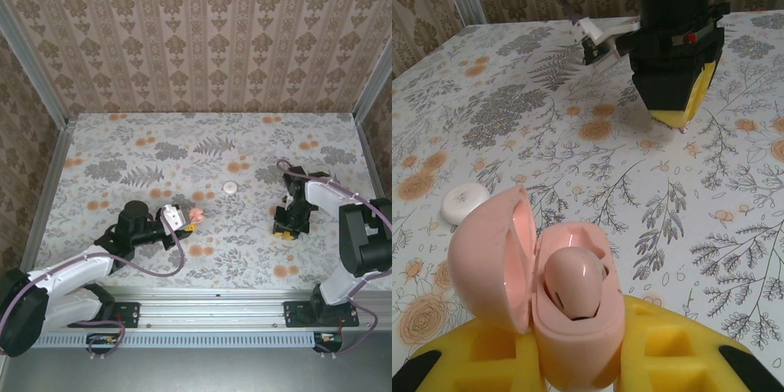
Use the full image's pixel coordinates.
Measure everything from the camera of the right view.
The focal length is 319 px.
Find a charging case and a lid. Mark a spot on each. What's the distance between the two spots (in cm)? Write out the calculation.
Charging case: at (554, 334), depth ≈ 6.4 cm
Lid: at (485, 257), depth ≈ 6.4 cm
Gap across the image ≈ 2.1 cm
Depth gap = 6.4 - 6.4 = 0.0 cm
Distance = √(gap across the image² + depth gap²) = √(2.1² + 0.0²) = 2.1 cm
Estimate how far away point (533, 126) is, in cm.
40.6
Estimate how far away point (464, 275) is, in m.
0.064
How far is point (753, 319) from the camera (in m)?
0.208
